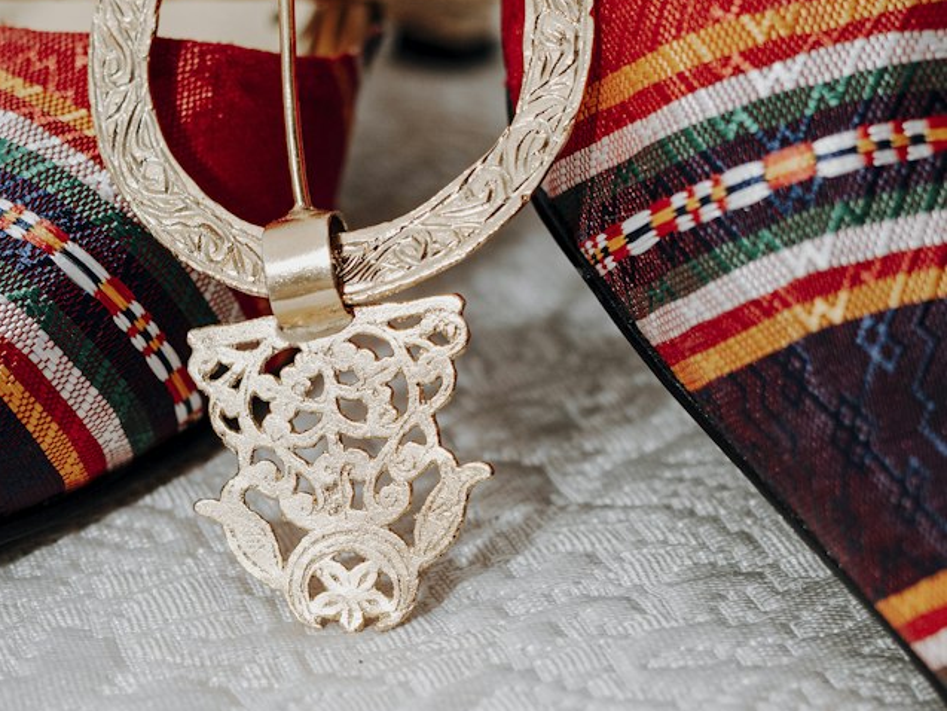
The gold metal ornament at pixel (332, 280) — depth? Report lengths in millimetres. 353 mm
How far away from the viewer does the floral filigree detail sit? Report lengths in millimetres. 357 mm
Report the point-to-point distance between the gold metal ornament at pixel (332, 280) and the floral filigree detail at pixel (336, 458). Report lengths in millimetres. 21 mm
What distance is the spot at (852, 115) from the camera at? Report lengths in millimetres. 347 mm
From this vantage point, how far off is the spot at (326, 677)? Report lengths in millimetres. 354 mm
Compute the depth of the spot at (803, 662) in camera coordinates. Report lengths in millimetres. 353 mm
